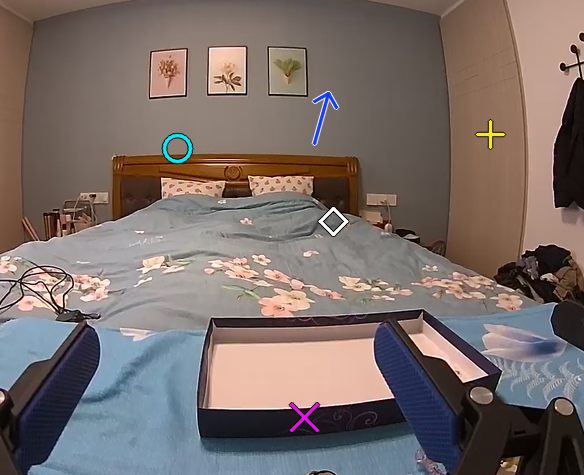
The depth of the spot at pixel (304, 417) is 25 cm.
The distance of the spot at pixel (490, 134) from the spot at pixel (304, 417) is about 245 cm.
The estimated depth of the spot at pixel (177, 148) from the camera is 235 cm.
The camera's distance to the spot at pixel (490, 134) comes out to 205 cm.
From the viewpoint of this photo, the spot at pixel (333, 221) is 204 cm away.
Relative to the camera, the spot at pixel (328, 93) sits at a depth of 242 cm.
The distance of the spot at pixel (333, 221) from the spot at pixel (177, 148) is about 125 cm.
